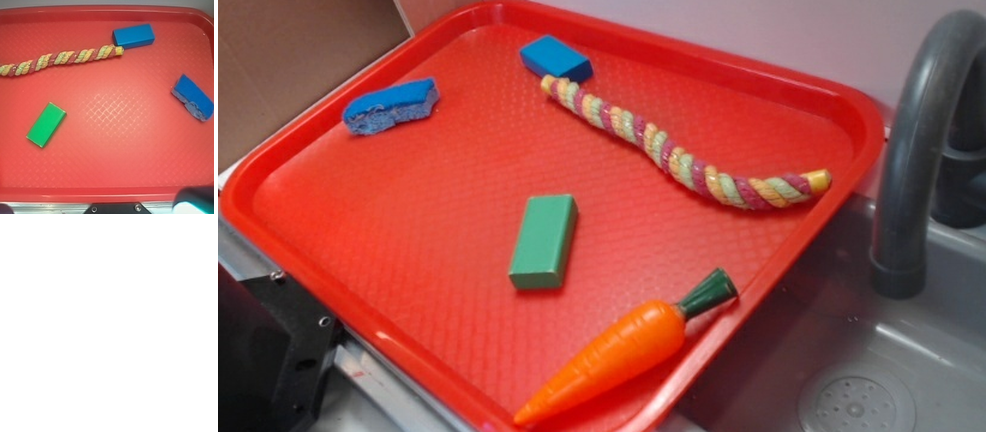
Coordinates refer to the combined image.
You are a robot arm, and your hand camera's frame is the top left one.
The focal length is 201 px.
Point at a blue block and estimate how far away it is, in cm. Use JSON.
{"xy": [133, 36], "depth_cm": 30.7}
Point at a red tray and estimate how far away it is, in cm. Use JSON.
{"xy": [96, 191], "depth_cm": 28.1}
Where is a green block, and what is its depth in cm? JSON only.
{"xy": [46, 125], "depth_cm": 28.5}
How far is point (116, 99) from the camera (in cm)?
30.5
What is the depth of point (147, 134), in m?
0.301
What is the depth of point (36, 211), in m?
0.285
